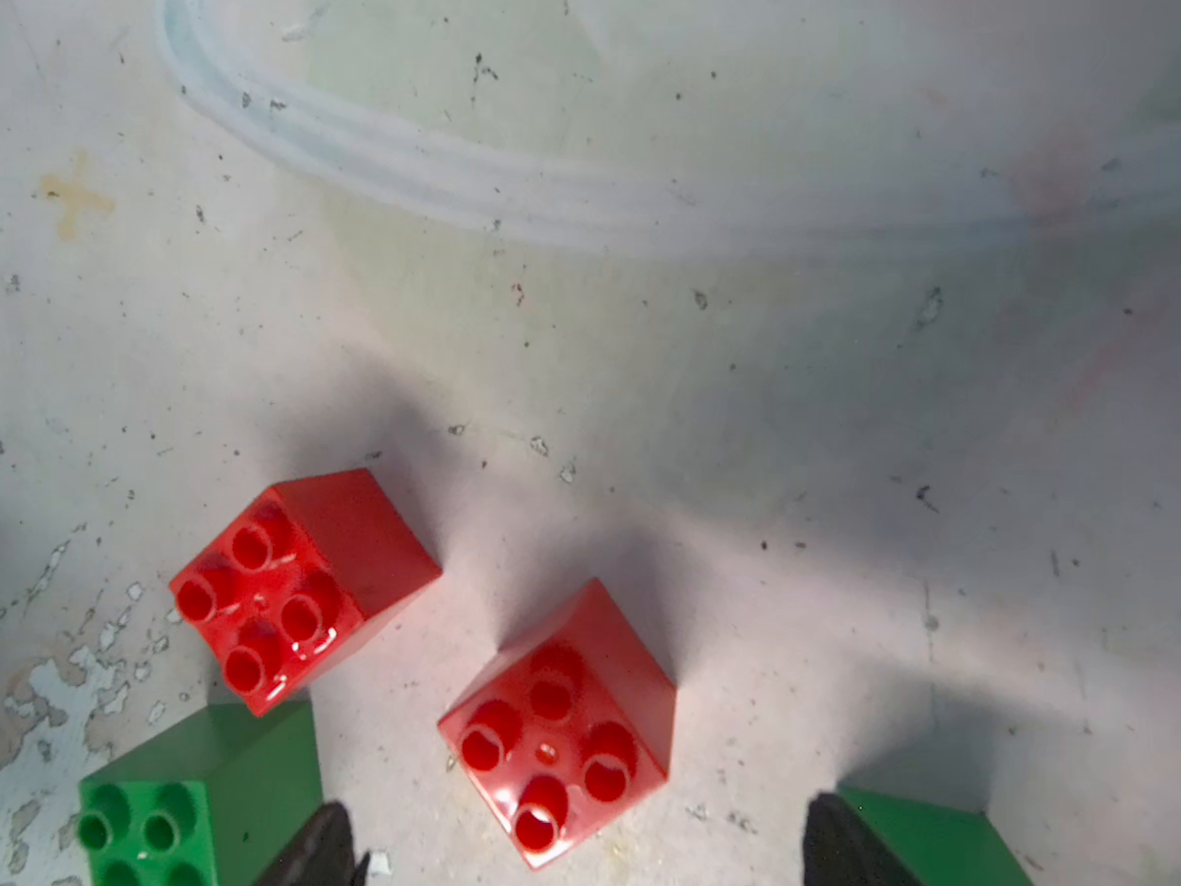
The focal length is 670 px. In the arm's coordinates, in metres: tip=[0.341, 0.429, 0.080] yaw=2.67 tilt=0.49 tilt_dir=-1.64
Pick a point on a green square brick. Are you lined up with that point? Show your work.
Green square brick: at (204, 801)
Spot straight below the gripper: (596, 749)
Gap right in the image ≈ -0.087 m
Gap up in the image ≈ -0.022 m
Image right, in the arm's axes = (cos(yaw), sin(yaw)) = (cos(2.67), sin(2.67)) = (-0.891, 0.454)
Image up, in the arm's axes = (-sin(yaw), cos(yaw)) = (-0.454, -0.891)
Move = gap right * image right + gap up * image up = -0.087 * (-0.891, 0.454) + (-0.022) * (-0.454, -0.891) = (0.088, -0.020) m
Goal = tip + move = (0.341, 0.429) + (0.088, -0.020) = (0.429, 0.409) m
Length of the move = sqrt(0.088^2 + (-0.020)^2) = 0.090 m
Lined up (within 0.02 m)? 0.090 >= 0.02, so no
